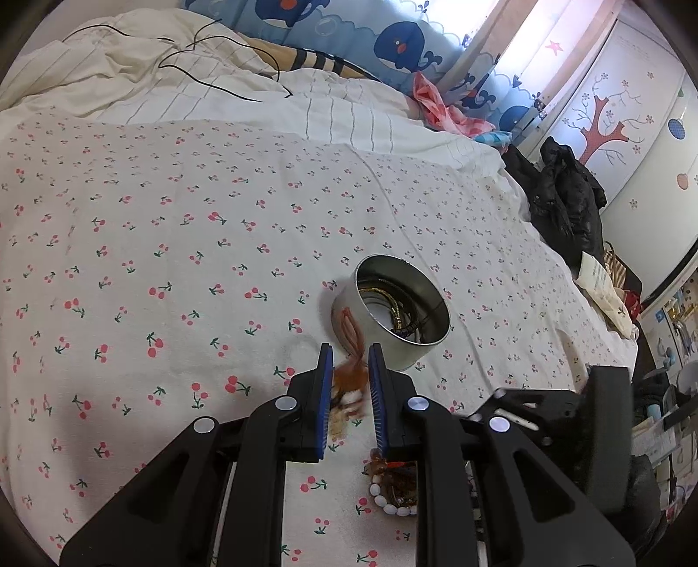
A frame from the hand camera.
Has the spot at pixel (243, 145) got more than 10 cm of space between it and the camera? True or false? true
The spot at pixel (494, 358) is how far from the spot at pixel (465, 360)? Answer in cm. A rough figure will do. around 6 cm
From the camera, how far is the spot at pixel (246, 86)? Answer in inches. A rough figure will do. around 19 in
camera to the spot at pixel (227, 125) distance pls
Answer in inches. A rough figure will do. around 14 in
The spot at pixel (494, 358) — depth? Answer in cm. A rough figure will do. around 29 cm
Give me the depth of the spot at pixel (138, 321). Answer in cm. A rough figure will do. around 15 cm
